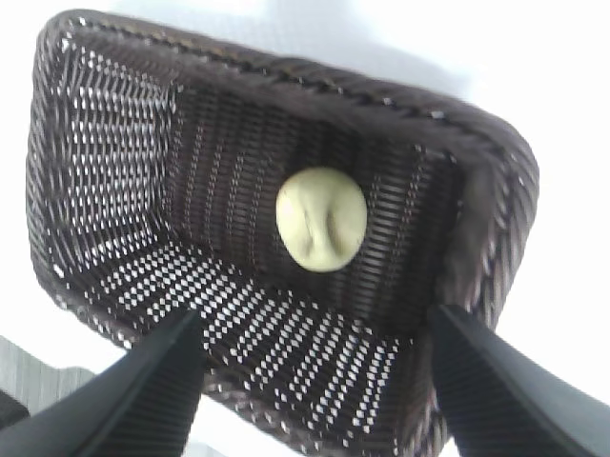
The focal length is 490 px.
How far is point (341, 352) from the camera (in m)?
0.31
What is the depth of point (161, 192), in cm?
38.7
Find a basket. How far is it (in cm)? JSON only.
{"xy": [170, 133], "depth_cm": 37.7}
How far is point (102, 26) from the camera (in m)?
0.28
